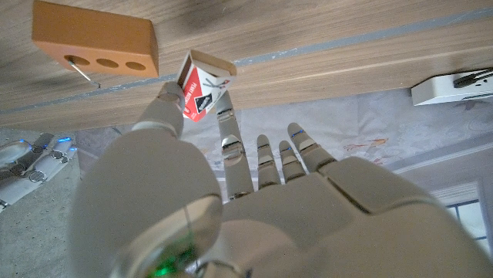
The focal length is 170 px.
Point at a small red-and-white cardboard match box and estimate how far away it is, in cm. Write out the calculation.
Location: (208, 72)
Endpoints: (179, 75), (221, 96)
Apparent size = √((221 − 179)² + (96 − 75)²) = 47 px
True size ≈ 3.3 cm
Distance = focal length × true size / apparent size = 170 × 3.3 / 47 = 11.9 cm
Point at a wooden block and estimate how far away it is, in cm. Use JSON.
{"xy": [106, 41], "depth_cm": 17.5}
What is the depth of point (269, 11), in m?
0.189
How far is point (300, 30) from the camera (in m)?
0.220
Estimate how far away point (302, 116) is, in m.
0.518
